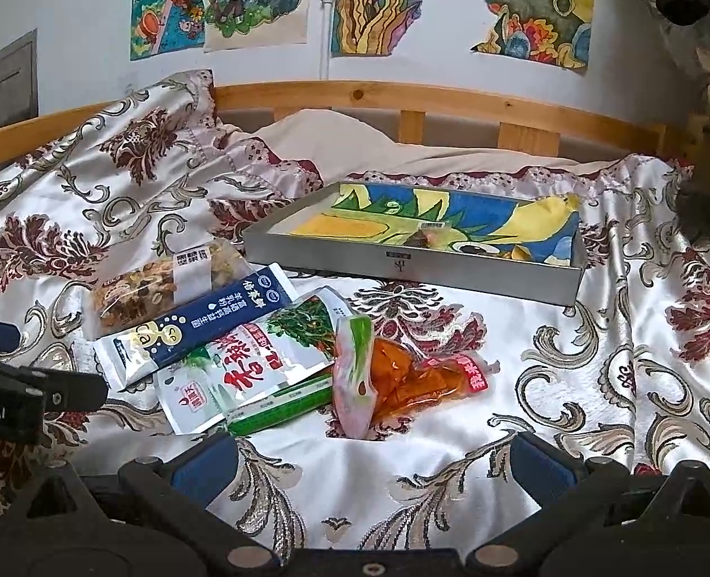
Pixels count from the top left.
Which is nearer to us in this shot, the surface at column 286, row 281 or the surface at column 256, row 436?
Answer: It looks like the surface at column 256, row 436 is nearer.
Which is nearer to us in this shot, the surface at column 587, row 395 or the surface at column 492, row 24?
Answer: It looks like the surface at column 587, row 395 is nearer.
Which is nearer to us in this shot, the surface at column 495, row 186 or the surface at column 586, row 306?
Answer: It looks like the surface at column 586, row 306 is nearer.
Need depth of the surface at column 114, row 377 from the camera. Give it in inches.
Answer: 10.6 in from the camera.
